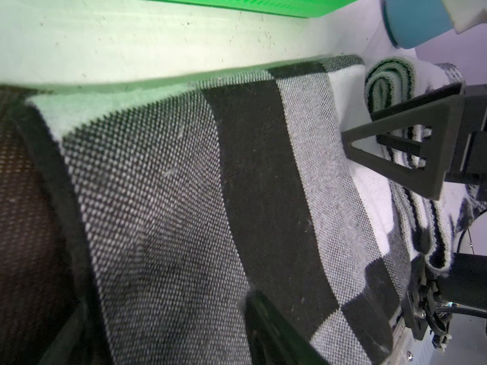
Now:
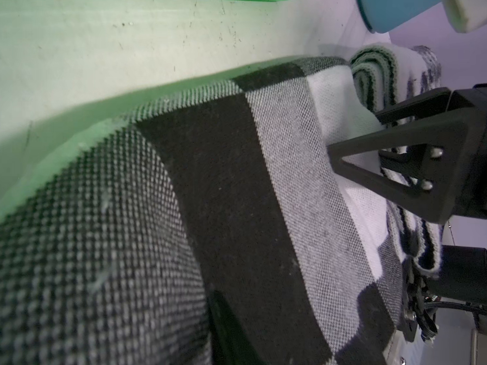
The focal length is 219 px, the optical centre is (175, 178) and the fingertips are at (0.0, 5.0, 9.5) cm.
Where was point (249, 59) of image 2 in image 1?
[280, 58]
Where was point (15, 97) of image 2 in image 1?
[118, 67]
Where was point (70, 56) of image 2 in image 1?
[153, 43]
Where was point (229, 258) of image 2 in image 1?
[258, 205]
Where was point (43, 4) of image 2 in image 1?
[138, 7]
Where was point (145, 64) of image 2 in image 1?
[202, 54]
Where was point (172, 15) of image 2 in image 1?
[222, 20]
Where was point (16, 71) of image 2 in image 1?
[119, 50]
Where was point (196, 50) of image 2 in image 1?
[239, 48]
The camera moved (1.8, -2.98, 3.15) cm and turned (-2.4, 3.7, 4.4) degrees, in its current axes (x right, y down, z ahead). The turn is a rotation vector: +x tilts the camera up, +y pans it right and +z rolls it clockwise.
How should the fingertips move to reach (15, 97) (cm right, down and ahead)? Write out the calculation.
Match in image 1: (118, 67)
Lens distortion: small
Without the rotation = (118, 67) rotated by (2.4, -3.7, -4.4) degrees = (92, 58)
Shift in x = 92 - 15 = 77 px
Pixels from centre = 92 - 175 = -83 px
Depth = (focal length · move right - pixels from centre · move ahead) / shift = (219 · 1.8 - (-83) · 3.15) / 77 = (394.2 - (-261.45)) / 77 = 655.65 / 77 = 8.5 cm
Right of the camera = (x - centre x) · depth / focal length = (15 - 175) · 8.5 / 219 = -6.2 cm
Down from the camera = (y - centre y) · depth / focal length = (97 - 178) · 8.5 / 219 = -3.1 cm
From the fingertips = (right, down, depth) - fingertips = (-6.2, -3.1, 8.5) - (0.0, 5.0, 9.5) = (-6.2, -8.1, -1.0) cm
Would closing now pinch that exact spot? no
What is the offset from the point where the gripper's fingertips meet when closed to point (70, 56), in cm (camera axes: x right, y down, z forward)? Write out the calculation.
Match in image 1: (153, 43)
Lens distortion: small
Without the rotation = (153, 43) rotated by (2.4, -3.7, -4.4) degrees = (127, 31)
Shift in x = 127 - 70 = 57 px
Pixels from centre = 127 - 175 = -48 px
Depth = (focal length · move right - pixels from centre · move ahead) / shift = (219 · 1.8 - (-48) · 3.15) / 57 = (394.2 - (-151.2)) / 57 = 545.4 / 57 = 9.6 cm
Right of the camera ≈ -4.6 cm
Down from the camera ≈ -5.0 cm
From the fingertips = (right, down, depth) - fingertips = (-4.6, -5.0, 9.6) - (0.0, 5.0, 9.5) = (-4.6, -10.0, 0.1) cm
Would closing now pinch that exact spot? no
